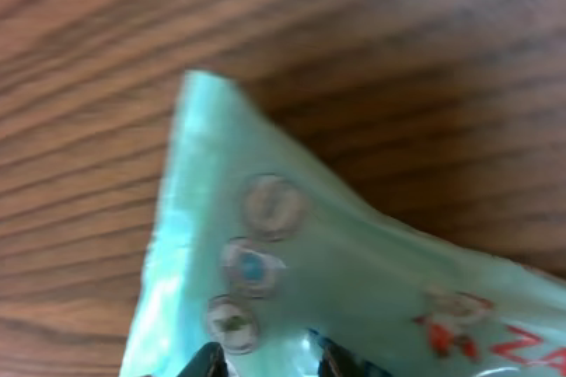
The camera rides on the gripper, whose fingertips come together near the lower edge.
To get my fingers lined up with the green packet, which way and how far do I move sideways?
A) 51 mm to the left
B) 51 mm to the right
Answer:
B) 51 mm to the right
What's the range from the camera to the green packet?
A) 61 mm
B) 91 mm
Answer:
B) 91 mm
